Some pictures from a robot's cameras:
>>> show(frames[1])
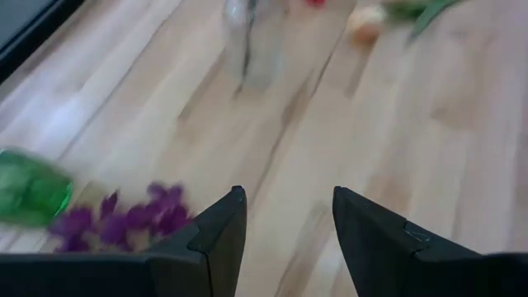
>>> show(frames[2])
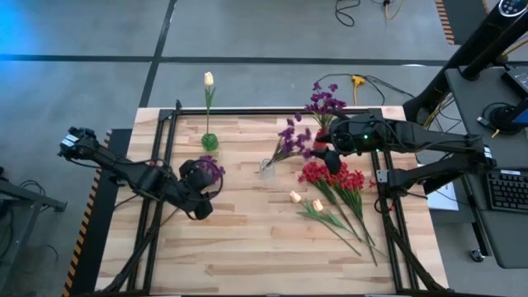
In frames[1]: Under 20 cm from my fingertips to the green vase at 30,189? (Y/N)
N.
